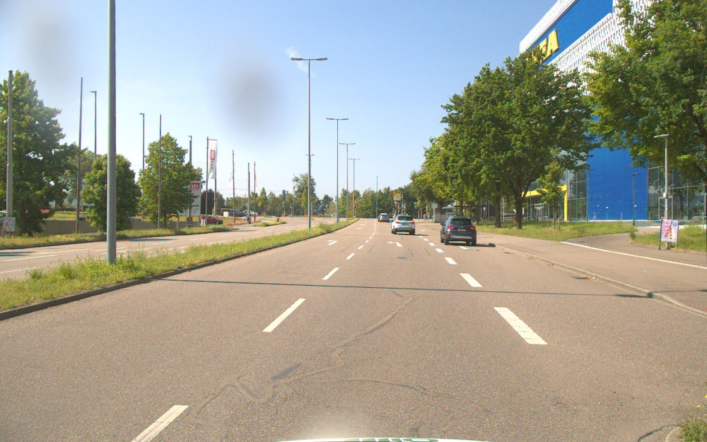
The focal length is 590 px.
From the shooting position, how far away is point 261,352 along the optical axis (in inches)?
267

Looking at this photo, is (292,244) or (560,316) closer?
(560,316)

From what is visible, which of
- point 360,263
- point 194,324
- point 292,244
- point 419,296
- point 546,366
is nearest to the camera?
point 546,366

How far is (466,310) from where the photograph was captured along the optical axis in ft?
32.2

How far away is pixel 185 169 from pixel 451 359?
210 feet

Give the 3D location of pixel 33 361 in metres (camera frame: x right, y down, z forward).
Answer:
(-3.24, 1.37, 5.92)

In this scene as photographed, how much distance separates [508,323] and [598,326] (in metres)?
1.29

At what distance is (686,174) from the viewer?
31.1 m

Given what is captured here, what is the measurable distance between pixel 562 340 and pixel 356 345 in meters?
2.64

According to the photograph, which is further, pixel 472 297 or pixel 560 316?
pixel 472 297

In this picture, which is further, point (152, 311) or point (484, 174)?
point (484, 174)

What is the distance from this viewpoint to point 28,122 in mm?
37506

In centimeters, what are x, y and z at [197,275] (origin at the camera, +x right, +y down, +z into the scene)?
(-381, 129, 1398)

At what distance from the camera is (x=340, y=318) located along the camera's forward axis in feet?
29.0

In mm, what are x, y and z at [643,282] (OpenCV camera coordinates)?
(6460, 1416, 13513)

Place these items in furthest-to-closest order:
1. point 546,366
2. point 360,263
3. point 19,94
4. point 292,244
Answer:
point 19,94
point 292,244
point 360,263
point 546,366

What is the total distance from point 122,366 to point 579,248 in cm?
2302

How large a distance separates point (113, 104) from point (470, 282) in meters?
8.80

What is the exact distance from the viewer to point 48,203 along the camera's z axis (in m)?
40.9

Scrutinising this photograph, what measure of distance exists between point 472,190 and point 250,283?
55332 mm

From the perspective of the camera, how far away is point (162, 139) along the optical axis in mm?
65152

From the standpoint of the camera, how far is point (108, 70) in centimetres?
1277

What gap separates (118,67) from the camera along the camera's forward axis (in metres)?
12.8
